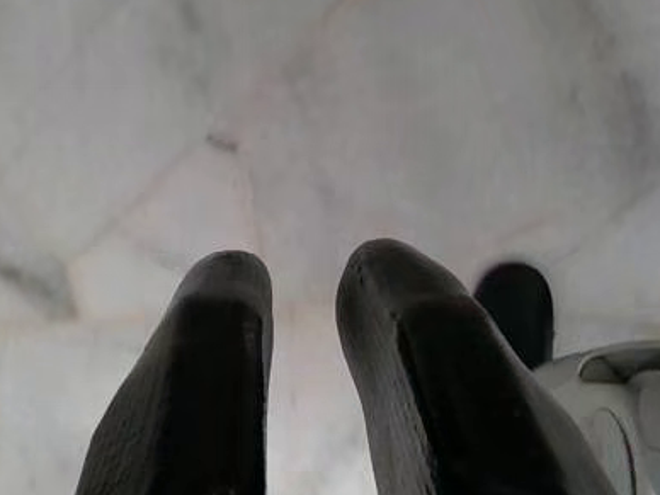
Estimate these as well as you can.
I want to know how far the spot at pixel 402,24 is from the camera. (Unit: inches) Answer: 26.0 in.
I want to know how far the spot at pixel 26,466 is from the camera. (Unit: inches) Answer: 27.2 in.
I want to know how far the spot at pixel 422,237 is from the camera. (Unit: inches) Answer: 26.2 in.
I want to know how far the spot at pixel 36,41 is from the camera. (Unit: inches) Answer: 26.7 in.
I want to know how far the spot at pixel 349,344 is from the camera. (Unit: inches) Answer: 4.0 in.
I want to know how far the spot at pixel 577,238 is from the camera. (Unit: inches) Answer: 26.3 in.
